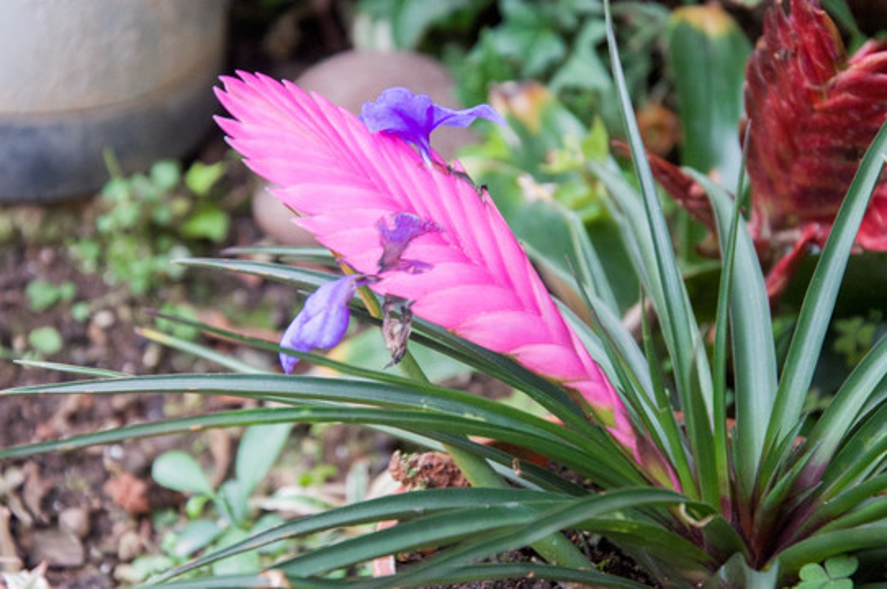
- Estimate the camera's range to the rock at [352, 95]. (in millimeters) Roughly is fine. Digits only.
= 711
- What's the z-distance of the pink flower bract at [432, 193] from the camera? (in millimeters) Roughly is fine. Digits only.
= 330
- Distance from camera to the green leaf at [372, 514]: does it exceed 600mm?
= no
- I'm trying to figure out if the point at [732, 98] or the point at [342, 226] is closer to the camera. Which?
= point at [342, 226]
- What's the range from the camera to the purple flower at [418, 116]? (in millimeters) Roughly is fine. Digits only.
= 337
